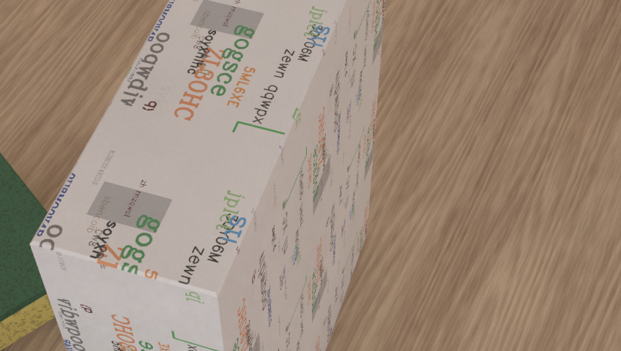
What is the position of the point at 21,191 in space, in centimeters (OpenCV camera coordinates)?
(-13.1, 0.7, 51.0)

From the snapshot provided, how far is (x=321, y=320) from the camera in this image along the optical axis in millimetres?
457

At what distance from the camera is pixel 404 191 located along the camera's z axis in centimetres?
54.4

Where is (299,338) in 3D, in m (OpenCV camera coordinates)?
(-0.004, 0.060, 0.413)

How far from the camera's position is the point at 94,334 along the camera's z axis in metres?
0.315

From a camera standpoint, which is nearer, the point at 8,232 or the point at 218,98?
the point at 218,98

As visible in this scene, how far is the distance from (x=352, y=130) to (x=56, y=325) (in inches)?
6.94

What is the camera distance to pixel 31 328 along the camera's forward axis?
19.40 inches

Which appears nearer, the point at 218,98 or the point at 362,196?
the point at 218,98

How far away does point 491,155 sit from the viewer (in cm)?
55.8

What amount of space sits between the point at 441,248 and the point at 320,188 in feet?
0.531

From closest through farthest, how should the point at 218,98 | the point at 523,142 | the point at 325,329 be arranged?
the point at 218,98 < the point at 325,329 < the point at 523,142

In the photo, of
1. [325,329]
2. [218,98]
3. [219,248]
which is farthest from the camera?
[325,329]

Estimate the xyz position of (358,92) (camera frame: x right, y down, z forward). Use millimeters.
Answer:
(17, -30, 402)

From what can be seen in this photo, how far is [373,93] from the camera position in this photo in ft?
1.440

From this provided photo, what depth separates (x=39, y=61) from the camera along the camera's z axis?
595 millimetres

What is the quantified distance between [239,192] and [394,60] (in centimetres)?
31.7

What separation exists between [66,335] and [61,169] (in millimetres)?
242

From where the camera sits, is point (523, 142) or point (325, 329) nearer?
point (325, 329)

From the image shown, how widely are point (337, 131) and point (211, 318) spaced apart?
0.113 m

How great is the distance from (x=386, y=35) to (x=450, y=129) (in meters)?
0.072

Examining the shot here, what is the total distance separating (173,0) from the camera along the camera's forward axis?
0.337 metres

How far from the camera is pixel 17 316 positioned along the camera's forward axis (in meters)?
0.480
